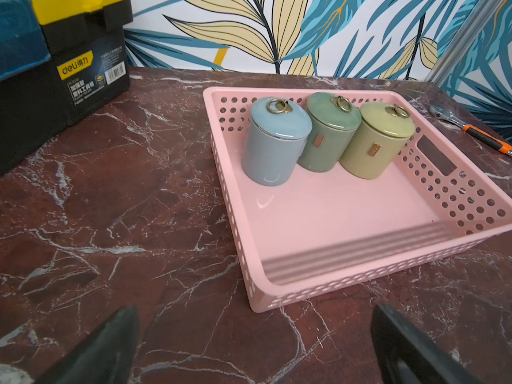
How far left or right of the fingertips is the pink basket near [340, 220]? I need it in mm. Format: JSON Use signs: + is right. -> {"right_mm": 117}
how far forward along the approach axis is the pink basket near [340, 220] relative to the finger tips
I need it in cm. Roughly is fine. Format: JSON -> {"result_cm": 21}
